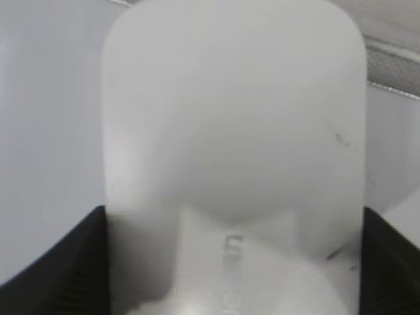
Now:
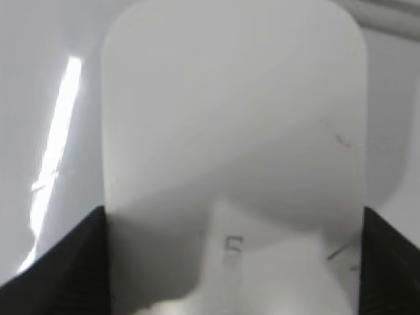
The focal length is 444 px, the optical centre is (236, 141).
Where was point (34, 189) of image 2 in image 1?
out of view
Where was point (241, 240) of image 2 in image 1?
moved
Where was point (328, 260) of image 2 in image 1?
moved
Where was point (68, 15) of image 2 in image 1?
out of view
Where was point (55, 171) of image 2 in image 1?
out of view
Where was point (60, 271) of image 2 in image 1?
on the gripper
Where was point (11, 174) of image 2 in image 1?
out of view
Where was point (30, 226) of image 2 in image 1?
out of view
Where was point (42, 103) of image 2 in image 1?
out of view
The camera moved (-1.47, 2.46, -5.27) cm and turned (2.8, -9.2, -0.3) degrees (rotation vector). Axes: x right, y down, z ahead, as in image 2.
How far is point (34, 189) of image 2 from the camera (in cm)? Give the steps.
Same point in image 1: out of view, so can't triangulate
Estimated depth ≈ 21.6 cm
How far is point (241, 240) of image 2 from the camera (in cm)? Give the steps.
Same point in image 1: it moved, so can't triangulate
Estimated depth ≈ 10.6 cm
